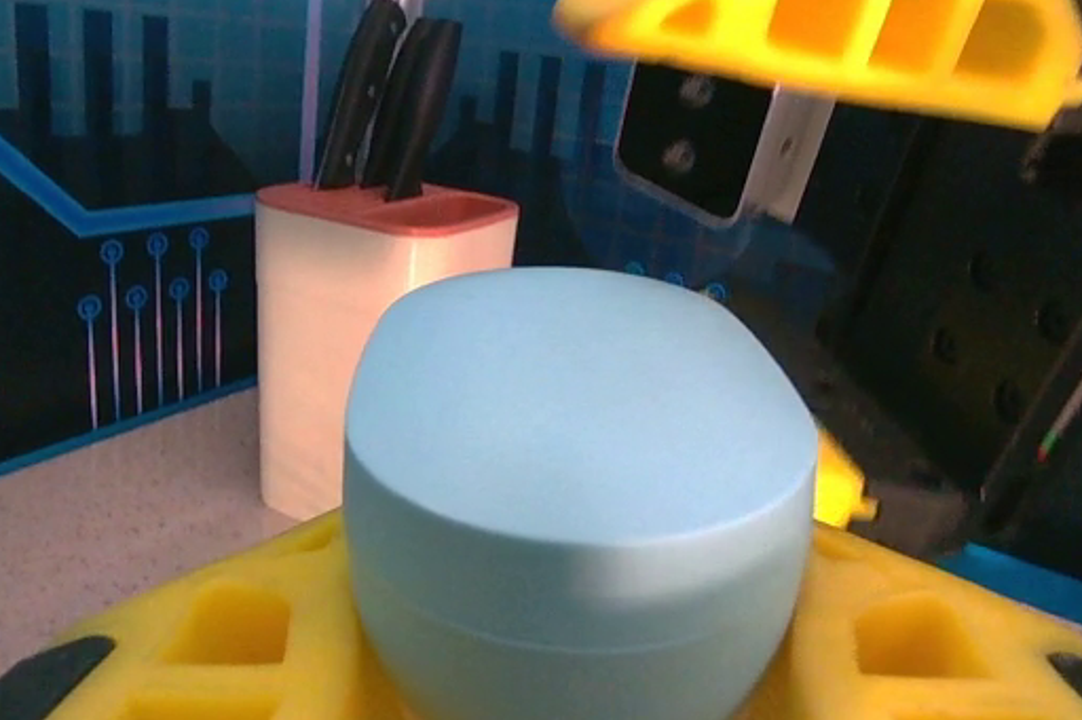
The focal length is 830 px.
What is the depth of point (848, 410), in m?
0.155
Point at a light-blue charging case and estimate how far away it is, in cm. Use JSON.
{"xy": [580, 459], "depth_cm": 6.0}
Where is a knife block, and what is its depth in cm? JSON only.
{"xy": [341, 254], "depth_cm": 45.5}
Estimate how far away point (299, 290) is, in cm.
47.3
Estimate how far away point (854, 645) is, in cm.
6.6
